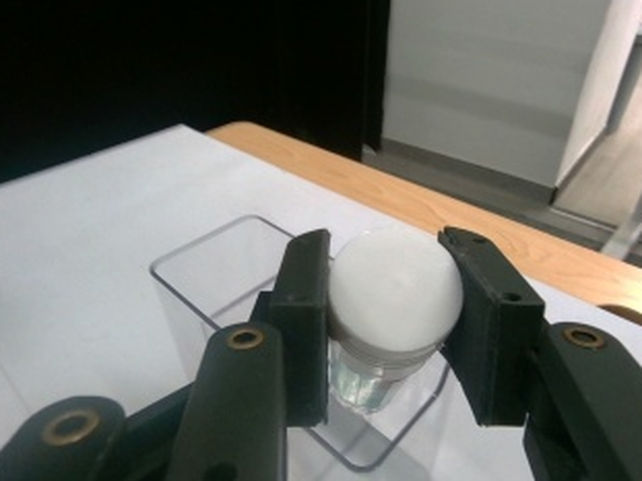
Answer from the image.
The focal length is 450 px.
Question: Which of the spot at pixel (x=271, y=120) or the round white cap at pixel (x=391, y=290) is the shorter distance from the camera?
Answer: the round white cap at pixel (x=391, y=290)

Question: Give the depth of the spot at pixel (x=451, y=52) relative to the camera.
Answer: roughly 158.6 centimetres

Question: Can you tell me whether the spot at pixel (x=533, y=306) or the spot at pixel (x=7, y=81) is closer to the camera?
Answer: the spot at pixel (x=533, y=306)

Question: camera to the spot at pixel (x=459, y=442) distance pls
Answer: roughly 23.2 centimetres

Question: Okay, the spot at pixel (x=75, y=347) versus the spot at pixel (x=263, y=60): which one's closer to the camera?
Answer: the spot at pixel (x=75, y=347)

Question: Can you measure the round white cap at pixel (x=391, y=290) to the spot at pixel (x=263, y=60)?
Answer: roughly 134.7 centimetres

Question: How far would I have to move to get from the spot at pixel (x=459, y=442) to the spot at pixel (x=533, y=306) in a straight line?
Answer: roughly 19.1 centimetres

